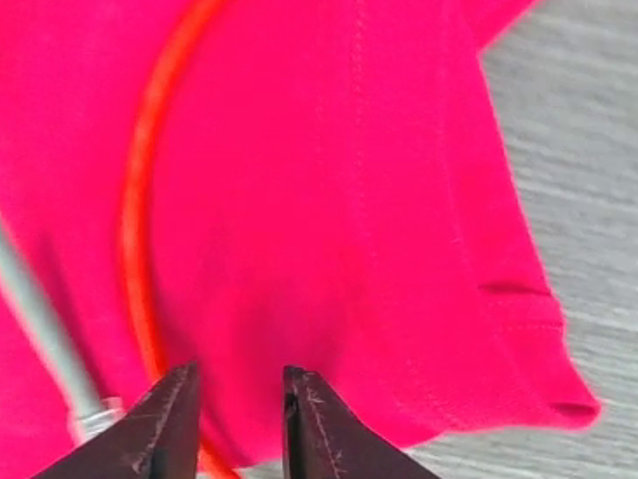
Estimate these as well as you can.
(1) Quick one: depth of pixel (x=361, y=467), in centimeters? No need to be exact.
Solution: Depth: 9 centimeters.
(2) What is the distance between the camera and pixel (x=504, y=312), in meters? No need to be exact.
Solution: Maybe 0.16 meters.
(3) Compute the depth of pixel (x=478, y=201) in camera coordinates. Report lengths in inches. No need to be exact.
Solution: It's roughly 6 inches from the lens.
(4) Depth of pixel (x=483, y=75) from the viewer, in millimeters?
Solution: About 160 millimeters.
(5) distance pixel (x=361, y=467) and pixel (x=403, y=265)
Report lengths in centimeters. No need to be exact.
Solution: Looks like 8 centimeters.
